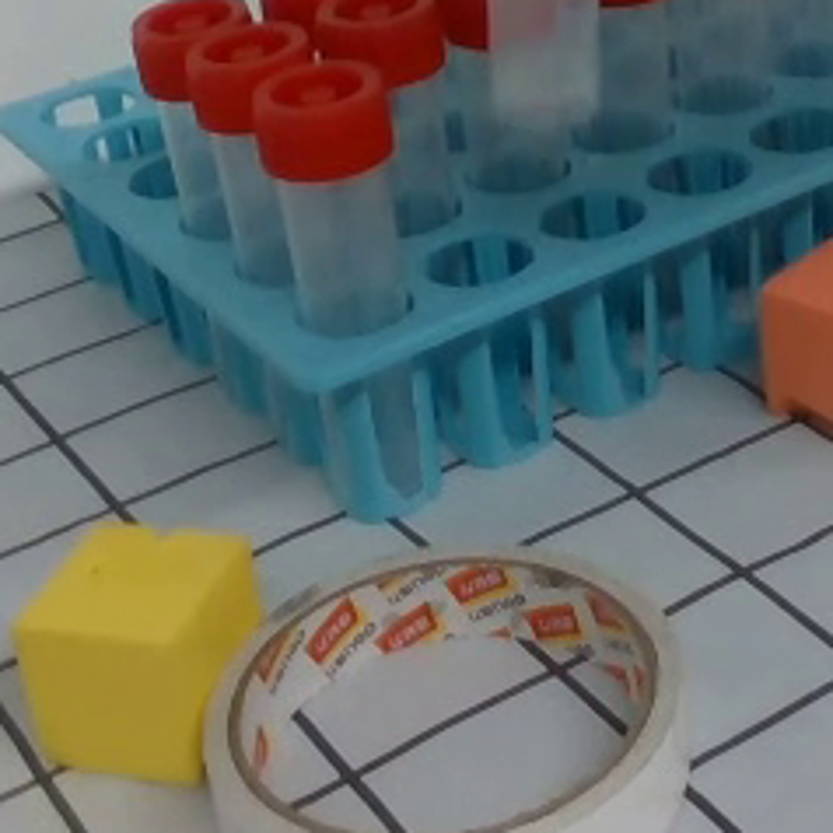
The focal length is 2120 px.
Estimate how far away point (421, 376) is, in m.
0.488
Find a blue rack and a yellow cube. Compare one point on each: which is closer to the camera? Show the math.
Blue rack: at (558, 295), depth ≈ 49.1 cm
Yellow cube: at (131, 635), depth ≈ 40.9 cm
Comparison: 40.9 < 49.1
Closer to the camera: yellow cube
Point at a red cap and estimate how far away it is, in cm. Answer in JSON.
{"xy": [162, 33], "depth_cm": 52.2}
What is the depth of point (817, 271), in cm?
50.8
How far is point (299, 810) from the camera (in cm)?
40.8
